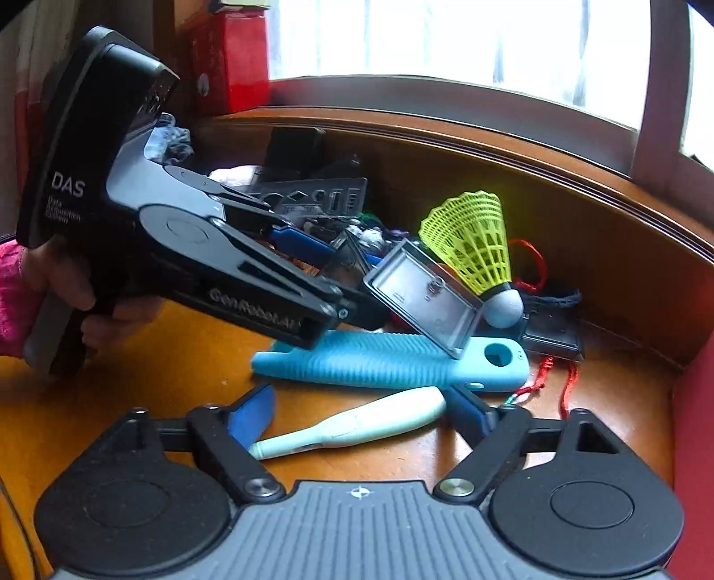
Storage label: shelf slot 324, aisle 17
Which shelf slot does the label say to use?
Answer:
The label says to use shelf slot 324.
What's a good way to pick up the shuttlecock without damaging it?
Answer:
Grip it gently by its rounded tip
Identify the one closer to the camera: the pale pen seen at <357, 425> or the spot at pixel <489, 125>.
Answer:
pale pen seen at <357, 425>
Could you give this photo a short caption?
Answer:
Two grippers reach into a cluttered wooden desktop beside a bright window.
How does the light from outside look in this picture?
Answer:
Very bright, with the window overexposed
